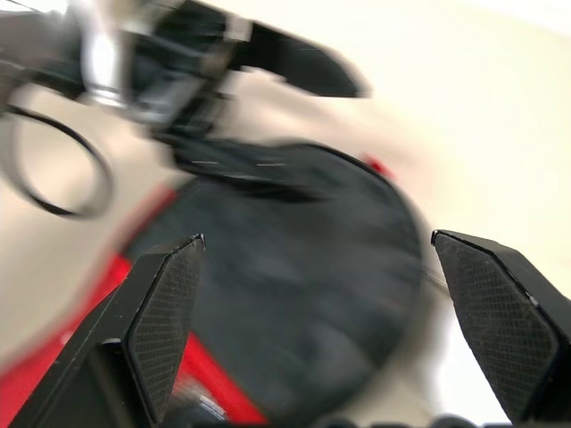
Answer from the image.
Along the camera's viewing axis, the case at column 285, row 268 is 21.7 cm out.
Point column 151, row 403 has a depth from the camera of 6.6 cm.
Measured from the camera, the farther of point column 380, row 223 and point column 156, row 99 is point column 380, row 223.
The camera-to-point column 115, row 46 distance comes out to 16.3 cm.
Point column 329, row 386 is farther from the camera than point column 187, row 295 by 8.5 cm.
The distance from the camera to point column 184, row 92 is 16.7 cm.
